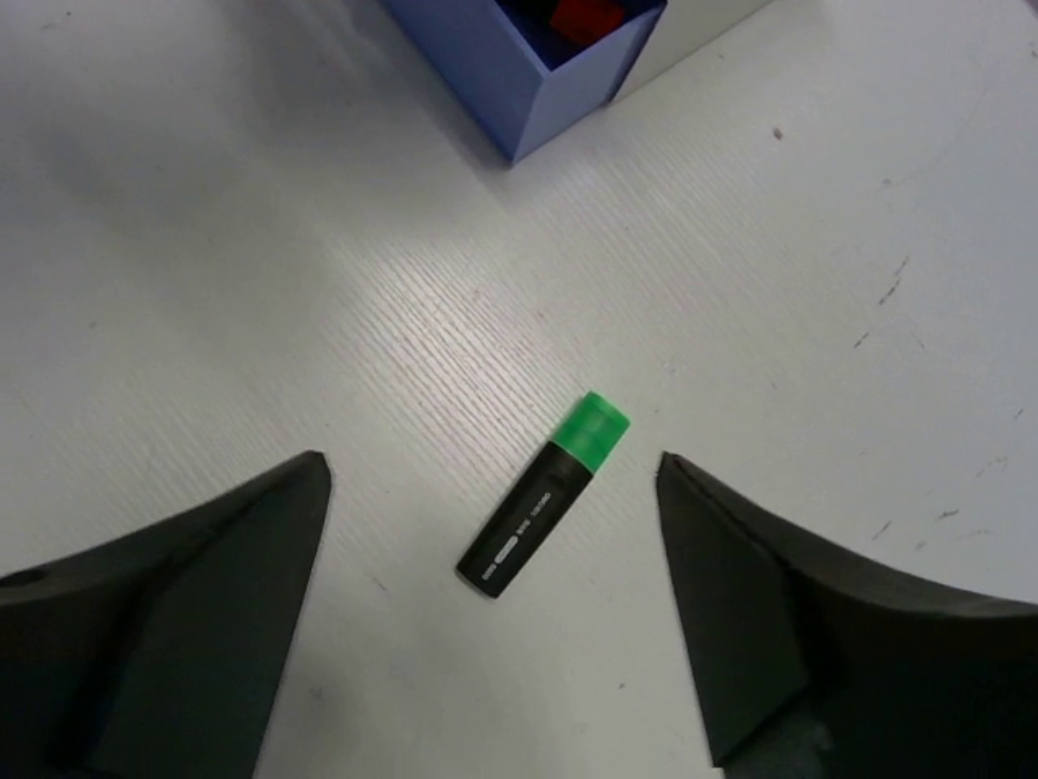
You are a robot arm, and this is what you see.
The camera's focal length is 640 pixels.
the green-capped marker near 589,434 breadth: 2.6 cm
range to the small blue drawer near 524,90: 27.1 cm
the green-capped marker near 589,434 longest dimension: 10.3 cm
